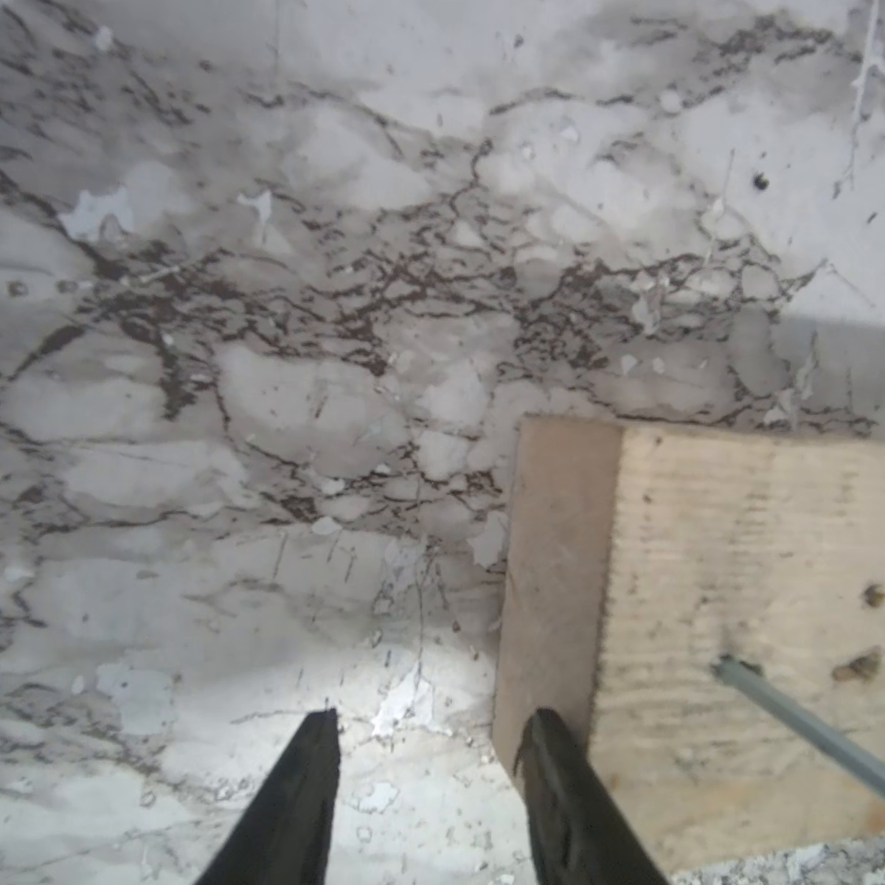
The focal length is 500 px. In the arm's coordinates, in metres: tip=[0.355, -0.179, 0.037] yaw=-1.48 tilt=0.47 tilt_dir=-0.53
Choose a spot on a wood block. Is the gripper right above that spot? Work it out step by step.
Wood block: at (807, 557)
Where the gripper would land: (394, 667)
Gap right in the image ~ 0.070 m
Gap up in the image ~ 0.032 m
Image right, in the arm's axes = (cos(yaw), sin(yaw)) = (cos(-1.48), sin(-1.48)) = (0.091, -0.996)
Image up, in the arm's axes = (-sin(yaw), cos(yaw)) = (0.996, 0.091)
Move = gap right * image right + gap up * image up = 0.070 * (0.091, -0.996) + 0.032 * (0.996, 0.091) = (0.038, -0.067) m
New position = tip + move = (0.355, -0.179) + (0.038, -0.067) = (0.393, -0.246) m
Length of the move = sqrt(0.038**2 + (-0.067)**2) = 0.077 m
Lined up (within 0.02 m)? 0.077 >= 0.02, so no
